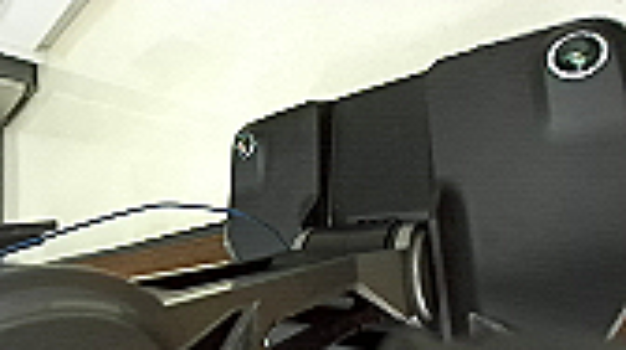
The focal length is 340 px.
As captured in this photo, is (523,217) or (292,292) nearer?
(292,292)

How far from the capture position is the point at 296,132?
62.9 centimetres

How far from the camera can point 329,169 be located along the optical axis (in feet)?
1.968

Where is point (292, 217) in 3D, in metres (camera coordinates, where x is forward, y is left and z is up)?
(0.592, 0.035, -0.075)

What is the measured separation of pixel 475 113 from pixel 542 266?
200 millimetres

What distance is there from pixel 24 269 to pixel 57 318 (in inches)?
1.24

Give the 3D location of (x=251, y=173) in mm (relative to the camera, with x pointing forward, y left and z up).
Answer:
(679, 123, 4)

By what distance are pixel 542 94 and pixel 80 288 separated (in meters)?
0.482

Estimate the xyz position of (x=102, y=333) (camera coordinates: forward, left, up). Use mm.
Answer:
(144, 90, -68)

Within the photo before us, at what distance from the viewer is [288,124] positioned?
64.4 cm

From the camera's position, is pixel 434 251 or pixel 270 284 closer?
pixel 270 284

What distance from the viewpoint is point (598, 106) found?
1.234ft

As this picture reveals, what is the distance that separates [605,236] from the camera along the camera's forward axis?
36.2 cm

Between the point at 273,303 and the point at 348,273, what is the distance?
102 millimetres

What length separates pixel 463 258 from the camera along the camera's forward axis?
41.3 cm

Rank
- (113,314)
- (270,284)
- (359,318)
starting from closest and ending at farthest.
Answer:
(113,314) → (270,284) → (359,318)

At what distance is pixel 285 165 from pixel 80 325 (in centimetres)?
50.1

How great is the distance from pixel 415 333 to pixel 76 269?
1.237 ft

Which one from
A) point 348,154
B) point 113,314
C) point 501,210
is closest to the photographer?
point 113,314

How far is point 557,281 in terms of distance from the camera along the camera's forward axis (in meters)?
0.374

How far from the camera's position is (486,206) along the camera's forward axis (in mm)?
414

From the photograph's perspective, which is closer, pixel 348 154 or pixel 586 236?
pixel 586 236

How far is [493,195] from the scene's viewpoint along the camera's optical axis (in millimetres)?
413
